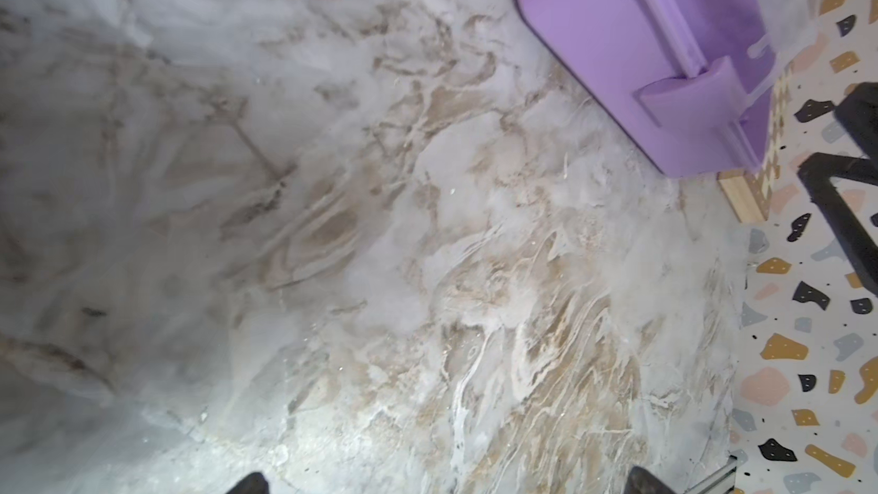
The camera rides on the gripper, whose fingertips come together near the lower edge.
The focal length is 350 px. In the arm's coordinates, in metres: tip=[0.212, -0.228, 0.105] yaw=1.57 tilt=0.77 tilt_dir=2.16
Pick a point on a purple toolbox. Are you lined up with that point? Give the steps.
Purple toolbox: pixel (654, 28)
Going straight down, the gripper lands at: (324, 391)
Offset right in the image: about 0.161 m
Offset up in the image: about 0.177 m
Image right, in the arm's axes = (cos(yaw), sin(yaw)) = (cos(1.57), sin(1.57)) = (0.001, 1.000)
Image up, in the arm's axes = (-sin(yaw), cos(yaw)) = (-1.000, 0.001)
Move = offset right * image right + offset up * image up = 0.161 * (0.001, 1.000) + 0.177 * (-1.000, 0.001) = (-0.177, 0.161) m
New position = tip + move = (0.212, -0.228) + (-0.177, 0.161) = (0.035, -0.067) m
Length of the move = sqrt((-0.177)^2 + 0.161^2) = 0.239 m
Lined up (within 0.02 m)? 0.239 >= 0.02, so no
